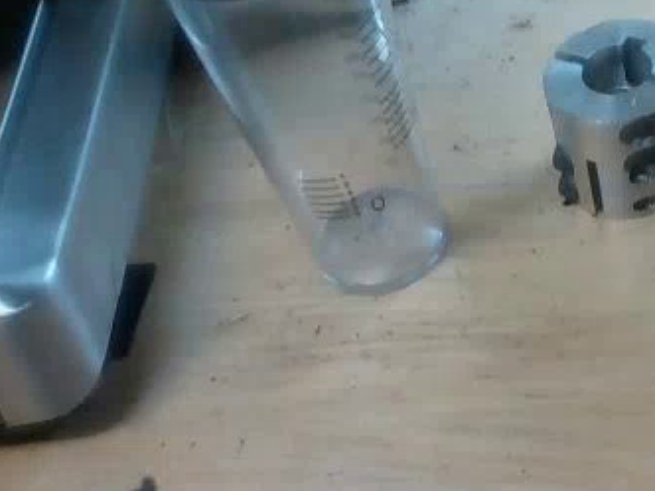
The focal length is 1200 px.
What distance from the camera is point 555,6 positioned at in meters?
0.412

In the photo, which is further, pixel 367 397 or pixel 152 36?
pixel 152 36

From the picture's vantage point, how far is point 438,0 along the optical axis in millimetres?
431

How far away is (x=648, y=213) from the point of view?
34.1 centimetres

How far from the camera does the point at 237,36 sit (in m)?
0.272

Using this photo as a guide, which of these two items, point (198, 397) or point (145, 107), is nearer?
point (198, 397)

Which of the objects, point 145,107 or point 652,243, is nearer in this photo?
point 652,243

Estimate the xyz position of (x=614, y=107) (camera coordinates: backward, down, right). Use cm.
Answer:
(-31.6, -3.7, 7.6)

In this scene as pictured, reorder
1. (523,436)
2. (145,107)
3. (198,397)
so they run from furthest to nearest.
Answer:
1. (145,107)
2. (198,397)
3. (523,436)

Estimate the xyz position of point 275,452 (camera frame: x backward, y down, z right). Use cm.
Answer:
(-32.7, 5.6, -1.4)

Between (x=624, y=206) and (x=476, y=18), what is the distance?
0.362ft

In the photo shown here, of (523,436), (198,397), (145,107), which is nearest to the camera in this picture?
(523,436)

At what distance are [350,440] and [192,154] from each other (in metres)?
0.135

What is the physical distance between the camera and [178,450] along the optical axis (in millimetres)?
337

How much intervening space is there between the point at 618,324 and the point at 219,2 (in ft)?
0.449

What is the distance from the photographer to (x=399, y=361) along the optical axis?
335mm

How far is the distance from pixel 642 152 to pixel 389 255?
0.075 m

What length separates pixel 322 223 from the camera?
328 mm

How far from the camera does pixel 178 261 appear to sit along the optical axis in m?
0.386

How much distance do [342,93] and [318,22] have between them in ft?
0.073

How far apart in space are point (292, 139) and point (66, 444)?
0.389 feet

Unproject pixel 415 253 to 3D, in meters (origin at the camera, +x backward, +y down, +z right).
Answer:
(-0.343, 0.002, 0.025)

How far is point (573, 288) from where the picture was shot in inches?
13.11
